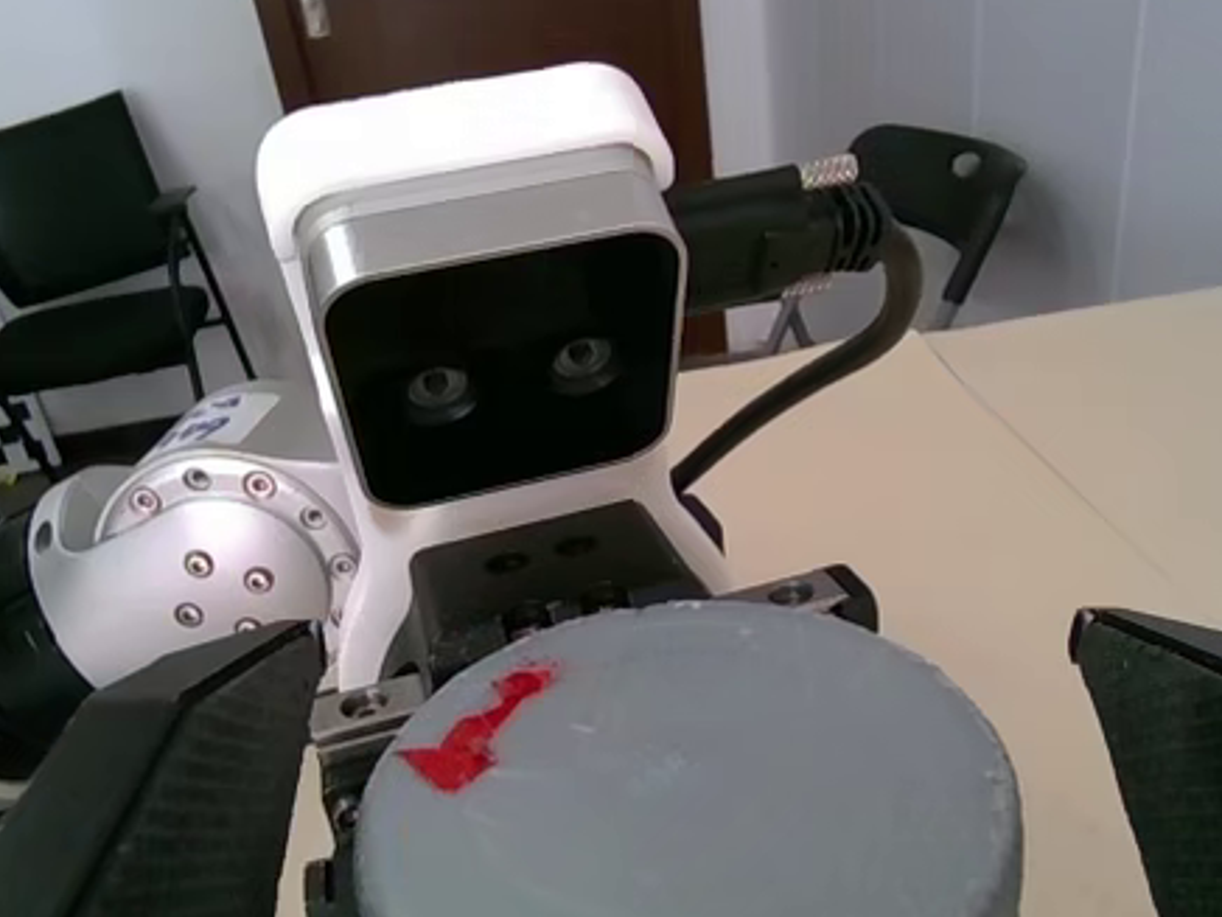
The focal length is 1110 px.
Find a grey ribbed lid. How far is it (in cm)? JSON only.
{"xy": [710, 907], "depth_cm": 6.7}
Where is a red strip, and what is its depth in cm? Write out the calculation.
Position in the image: (461, 758)
Edges: (423, 775), (553, 682)
Apparent size = sqrt((553 - 423)^2 + (775 - 682)^2) = 160 px
Real size ≈ 1.2 cm
Distance from the camera = focal length * real size / apparent size = 1110 * 1.2 / 160 = 8.3 cm
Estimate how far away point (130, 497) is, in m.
0.22
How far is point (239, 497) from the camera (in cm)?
21.5
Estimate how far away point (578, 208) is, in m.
0.12
